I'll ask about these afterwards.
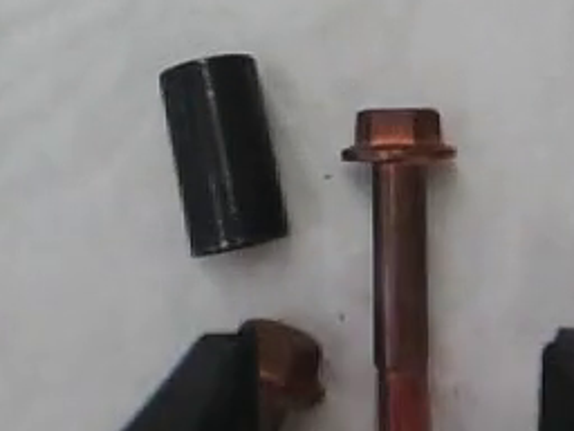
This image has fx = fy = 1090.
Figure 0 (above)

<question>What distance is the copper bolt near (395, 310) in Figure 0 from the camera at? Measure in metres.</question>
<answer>0.193</answer>
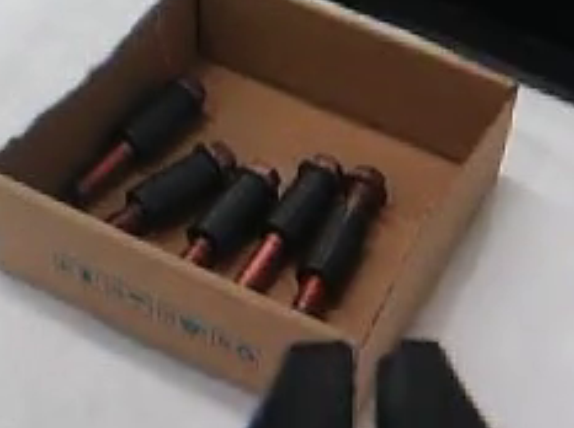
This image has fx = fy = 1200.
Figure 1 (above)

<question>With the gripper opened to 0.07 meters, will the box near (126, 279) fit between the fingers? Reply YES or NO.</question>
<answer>NO</answer>
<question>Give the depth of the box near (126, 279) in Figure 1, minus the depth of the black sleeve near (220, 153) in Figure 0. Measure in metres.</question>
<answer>0.219</answer>
